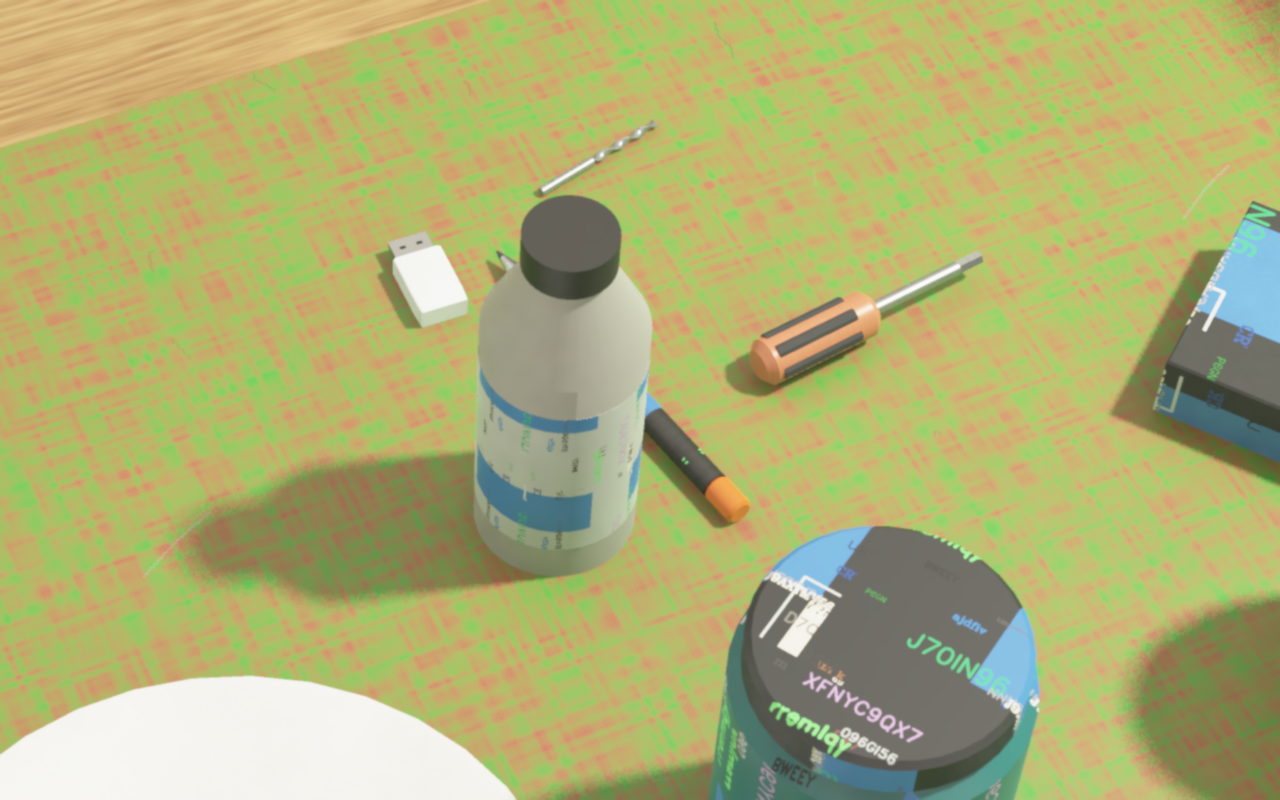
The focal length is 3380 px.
Kindly provide the distance between the plug near (427, 280) and the jar near (877, 676).
A: 0.16 m
B: 0.29 m
-> B
camera distance: the jar near (877, 676) less than the plug near (427, 280)?
A: No
B: Yes
-> B
How far is the bottle near (561, 394) away from point (495, 463)?
A: 0.05 m
B: 0.03 m
C: 0.09 m
D: 0.02 m
-> A
camera to the bottle near (561, 394) distance pls
A: 1.79 m
B: 1.02 m
C: 3.14 m
D: 0.58 m
-> B
Could you estimate how far point (1005, 614) is from the camera?
A: 0.95 m
B: 0.63 m
-> A
Distance from point (513, 23) to point (907, 293)?
A: 0.19 m
B: 0.11 m
C: 0.32 m
D: 0.07 m
-> A
What's the range from the camera to point (907, 293)?
A: 0.71 m
B: 1.16 m
-> B
Is point (633, 342) more in the foreground than point (513, 23)?
A: No
B: Yes
-> B
